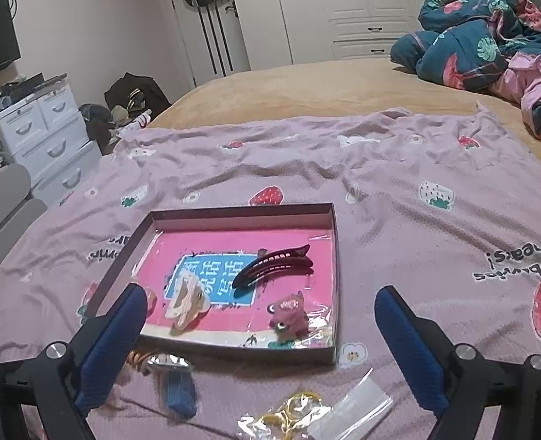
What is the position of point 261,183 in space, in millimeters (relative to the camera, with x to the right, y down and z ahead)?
(-16, -67, 547)

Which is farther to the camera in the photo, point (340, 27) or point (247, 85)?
point (340, 27)

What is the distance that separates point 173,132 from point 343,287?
71.8cm

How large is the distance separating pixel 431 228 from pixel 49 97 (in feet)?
5.686

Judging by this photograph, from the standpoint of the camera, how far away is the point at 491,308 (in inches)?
10.02

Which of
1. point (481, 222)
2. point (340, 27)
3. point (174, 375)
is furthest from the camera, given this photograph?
point (340, 27)

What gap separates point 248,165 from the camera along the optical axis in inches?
22.45

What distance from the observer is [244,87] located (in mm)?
1300

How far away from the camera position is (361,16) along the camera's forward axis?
2.060m

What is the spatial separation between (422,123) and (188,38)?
3.200 meters

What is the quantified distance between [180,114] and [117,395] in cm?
107.3

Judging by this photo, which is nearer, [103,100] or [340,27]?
[103,100]

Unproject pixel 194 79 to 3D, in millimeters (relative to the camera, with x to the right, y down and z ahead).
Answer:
(-910, -1689, 3238)

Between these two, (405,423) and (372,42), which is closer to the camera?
(405,423)

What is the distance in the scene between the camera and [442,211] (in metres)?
0.387

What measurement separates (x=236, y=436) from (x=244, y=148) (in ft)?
1.861

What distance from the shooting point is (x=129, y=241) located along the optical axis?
0.425 m

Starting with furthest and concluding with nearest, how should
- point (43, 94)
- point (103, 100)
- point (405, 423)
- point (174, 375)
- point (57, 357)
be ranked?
point (103, 100)
point (43, 94)
point (174, 375)
point (405, 423)
point (57, 357)

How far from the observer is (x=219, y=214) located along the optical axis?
0.460m

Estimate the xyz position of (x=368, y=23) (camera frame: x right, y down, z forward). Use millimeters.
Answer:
(877, -1703, 2091)

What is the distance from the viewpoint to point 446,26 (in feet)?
2.985

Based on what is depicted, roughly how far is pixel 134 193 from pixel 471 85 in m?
1.180

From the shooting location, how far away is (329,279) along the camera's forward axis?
356 millimetres
